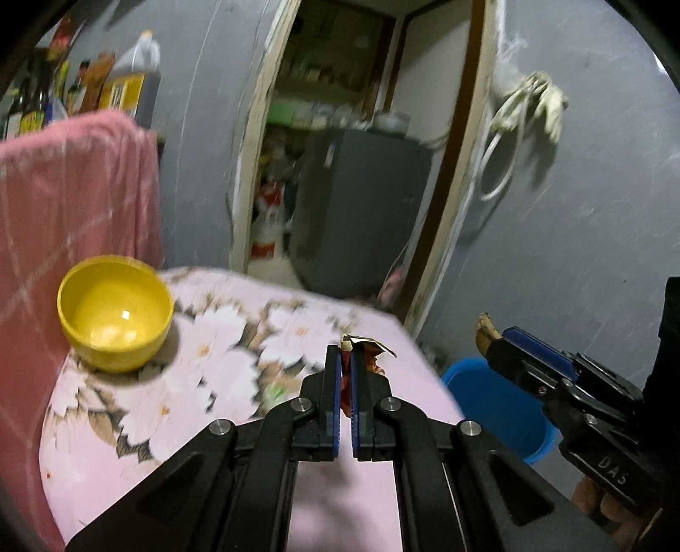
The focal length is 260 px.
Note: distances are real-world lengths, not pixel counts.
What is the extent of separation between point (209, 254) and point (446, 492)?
0.736m

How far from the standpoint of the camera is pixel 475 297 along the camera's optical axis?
2.994ft

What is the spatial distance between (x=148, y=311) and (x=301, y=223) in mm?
1193

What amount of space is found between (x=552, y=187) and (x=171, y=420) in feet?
3.309

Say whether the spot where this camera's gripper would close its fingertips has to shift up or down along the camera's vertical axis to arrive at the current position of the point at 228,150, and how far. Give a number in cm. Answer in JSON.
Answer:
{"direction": "up", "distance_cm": 36.9}

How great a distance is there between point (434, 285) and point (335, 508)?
3.090 feet

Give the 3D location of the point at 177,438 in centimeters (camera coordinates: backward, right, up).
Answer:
(-16.3, -14.2, -13.2)

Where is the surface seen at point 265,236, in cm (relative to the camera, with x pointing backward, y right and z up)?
(-156.2, -47.2, 30.7)

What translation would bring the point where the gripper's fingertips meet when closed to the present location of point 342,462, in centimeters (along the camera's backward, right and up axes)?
(-6.9, 0.1, -12.7)

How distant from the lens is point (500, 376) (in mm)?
471

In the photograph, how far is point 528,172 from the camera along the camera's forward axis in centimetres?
65.3

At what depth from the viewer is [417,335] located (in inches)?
44.13

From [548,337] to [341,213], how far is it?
37.14 inches

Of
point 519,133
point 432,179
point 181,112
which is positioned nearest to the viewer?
point 181,112

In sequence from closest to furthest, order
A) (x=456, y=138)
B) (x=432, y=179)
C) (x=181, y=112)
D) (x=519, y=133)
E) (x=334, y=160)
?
(x=181, y=112), (x=519, y=133), (x=456, y=138), (x=334, y=160), (x=432, y=179)

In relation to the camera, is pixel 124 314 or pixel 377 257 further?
pixel 377 257

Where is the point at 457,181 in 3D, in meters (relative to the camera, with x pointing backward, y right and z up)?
(-0.812, 0.415, 0.375)

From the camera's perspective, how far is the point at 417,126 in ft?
4.101

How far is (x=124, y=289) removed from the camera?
0.779ft

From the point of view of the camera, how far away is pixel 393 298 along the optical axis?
1.299m

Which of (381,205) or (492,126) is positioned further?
(381,205)

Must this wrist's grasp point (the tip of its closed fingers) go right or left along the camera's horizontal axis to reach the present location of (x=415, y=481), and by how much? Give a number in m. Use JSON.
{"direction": "right", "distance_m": 0.018}

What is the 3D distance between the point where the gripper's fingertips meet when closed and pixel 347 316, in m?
0.257

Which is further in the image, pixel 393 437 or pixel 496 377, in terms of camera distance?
pixel 496 377

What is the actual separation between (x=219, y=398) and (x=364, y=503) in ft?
0.554

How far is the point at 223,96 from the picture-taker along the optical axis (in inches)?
17.89

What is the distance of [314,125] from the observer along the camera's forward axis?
1.665m
